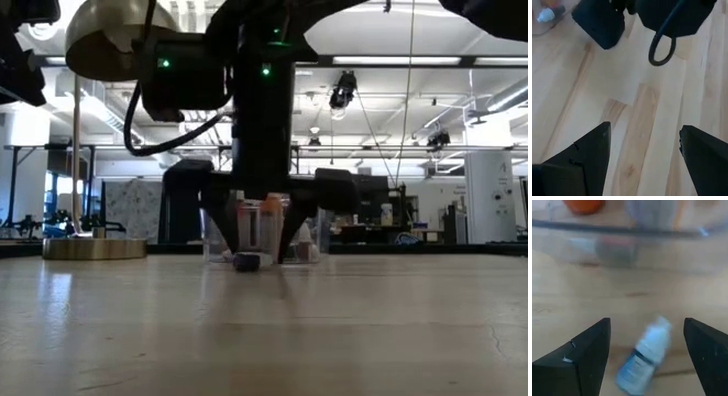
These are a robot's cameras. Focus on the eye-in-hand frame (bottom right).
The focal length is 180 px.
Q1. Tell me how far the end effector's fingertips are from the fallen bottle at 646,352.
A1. about 17 millimeters

